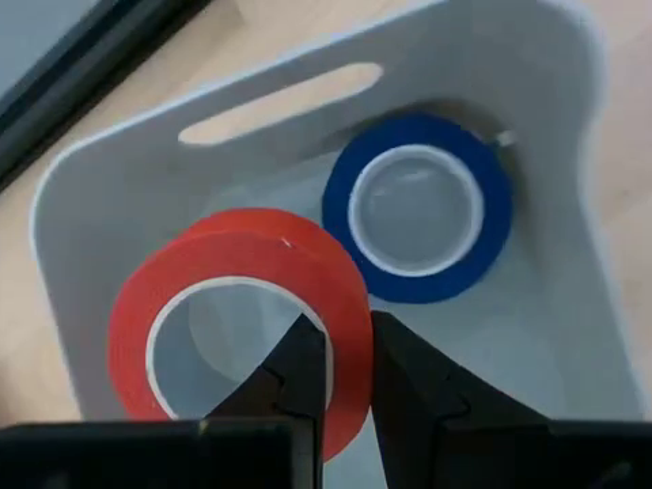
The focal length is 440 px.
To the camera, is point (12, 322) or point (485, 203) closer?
point (485, 203)

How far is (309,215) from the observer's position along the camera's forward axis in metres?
0.17

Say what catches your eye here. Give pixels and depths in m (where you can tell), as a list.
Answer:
- red tape roll (237, 319)
- blue tape roll (419, 205): 0.152 m

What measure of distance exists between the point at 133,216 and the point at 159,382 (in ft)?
0.19

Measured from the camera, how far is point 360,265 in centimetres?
14.9

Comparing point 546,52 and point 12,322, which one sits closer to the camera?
point 546,52

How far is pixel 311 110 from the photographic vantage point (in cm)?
13.2

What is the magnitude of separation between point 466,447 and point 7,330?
0.768 feet

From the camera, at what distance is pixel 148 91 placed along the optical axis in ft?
0.61

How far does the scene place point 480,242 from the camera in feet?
0.46

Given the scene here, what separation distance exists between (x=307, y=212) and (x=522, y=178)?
75mm

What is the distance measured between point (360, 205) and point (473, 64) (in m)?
0.05

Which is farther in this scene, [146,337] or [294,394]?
[146,337]

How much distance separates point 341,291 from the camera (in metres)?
0.09

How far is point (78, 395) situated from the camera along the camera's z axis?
0.358ft

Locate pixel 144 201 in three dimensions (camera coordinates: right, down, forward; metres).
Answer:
(-0.056, -0.013, 0.132)

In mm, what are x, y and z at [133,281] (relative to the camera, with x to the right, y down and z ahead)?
(-41, 8, 90)

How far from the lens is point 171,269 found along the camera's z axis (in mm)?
88
